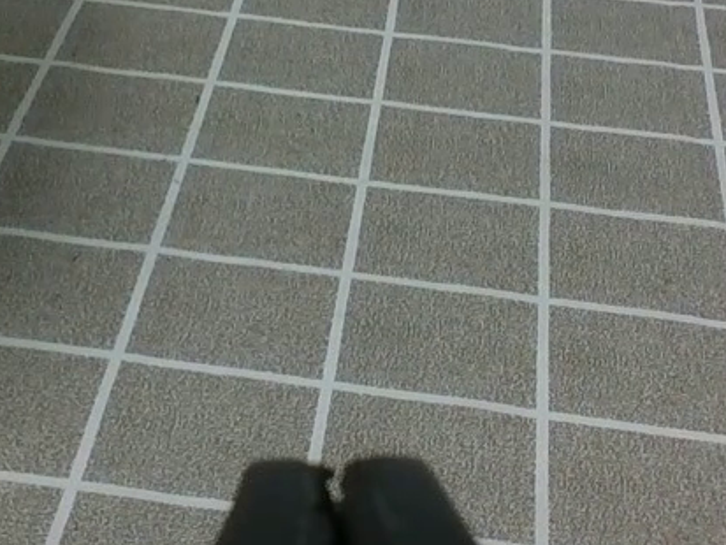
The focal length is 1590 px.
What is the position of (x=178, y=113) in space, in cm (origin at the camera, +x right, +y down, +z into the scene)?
(-5.3, -4.6, 45.3)

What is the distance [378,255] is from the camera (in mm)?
409

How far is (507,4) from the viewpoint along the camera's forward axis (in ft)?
1.695

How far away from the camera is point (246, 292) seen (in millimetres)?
393

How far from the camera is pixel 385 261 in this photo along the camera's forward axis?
406 millimetres

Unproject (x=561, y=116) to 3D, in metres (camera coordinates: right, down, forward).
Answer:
(0.058, -0.045, 0.465)

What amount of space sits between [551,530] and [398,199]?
0.118m

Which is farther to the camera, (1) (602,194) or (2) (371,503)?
(1) (602,194)

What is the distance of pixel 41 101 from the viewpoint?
45.2cm

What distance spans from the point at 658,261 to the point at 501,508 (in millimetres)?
101

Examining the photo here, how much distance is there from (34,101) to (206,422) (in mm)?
140

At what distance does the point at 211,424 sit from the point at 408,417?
1.75 inches

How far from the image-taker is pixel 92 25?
48.8 cm

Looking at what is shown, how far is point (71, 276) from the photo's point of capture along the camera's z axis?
1.290ft

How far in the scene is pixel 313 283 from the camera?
1.305ft

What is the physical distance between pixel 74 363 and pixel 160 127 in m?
0.100

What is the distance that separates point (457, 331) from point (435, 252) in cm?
3.2

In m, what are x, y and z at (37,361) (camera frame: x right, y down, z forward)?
(-0.075, 0.021, 0.368)

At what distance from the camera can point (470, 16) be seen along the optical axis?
50.9 centimetres
